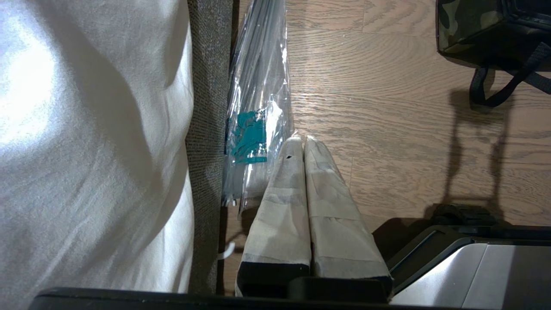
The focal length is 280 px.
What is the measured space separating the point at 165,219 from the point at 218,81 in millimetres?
225

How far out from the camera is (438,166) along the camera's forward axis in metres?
0.597

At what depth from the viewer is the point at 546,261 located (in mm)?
347

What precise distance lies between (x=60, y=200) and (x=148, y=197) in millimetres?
67

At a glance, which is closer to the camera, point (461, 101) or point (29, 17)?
point (29, 17)

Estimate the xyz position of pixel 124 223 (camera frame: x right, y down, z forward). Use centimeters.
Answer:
(-9.7, 4.2, 18.4)

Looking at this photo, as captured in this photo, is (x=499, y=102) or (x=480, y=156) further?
(x=480, y=156)

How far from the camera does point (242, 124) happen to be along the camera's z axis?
1.693 ft

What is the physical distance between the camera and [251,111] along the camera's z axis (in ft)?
1.697

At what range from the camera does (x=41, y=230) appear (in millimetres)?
130

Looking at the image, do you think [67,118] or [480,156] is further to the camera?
[480,156]

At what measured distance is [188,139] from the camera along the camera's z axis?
301 mm

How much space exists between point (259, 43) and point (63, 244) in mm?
493

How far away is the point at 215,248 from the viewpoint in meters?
0.462

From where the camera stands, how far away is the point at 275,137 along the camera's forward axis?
1.680ft

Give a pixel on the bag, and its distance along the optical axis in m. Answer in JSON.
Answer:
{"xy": [465, 21], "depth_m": 0.499}

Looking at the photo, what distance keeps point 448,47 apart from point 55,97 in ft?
2.129

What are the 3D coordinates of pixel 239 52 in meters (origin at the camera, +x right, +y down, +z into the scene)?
(-0.065, -0.208, 0.554)
